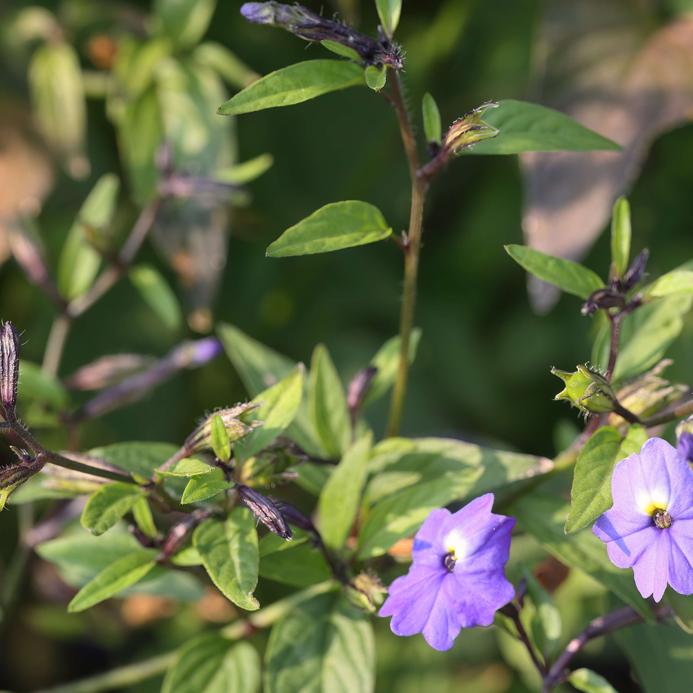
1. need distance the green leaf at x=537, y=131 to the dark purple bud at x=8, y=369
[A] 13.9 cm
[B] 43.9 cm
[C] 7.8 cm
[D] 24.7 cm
[C]
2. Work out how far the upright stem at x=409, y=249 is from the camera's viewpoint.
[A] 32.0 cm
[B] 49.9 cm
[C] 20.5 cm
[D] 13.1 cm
[C]
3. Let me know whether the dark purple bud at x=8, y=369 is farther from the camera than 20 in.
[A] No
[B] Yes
[A]
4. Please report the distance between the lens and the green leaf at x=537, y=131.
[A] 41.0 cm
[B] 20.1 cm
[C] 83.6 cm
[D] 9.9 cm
[B]
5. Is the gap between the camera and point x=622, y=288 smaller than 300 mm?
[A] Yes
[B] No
[A]
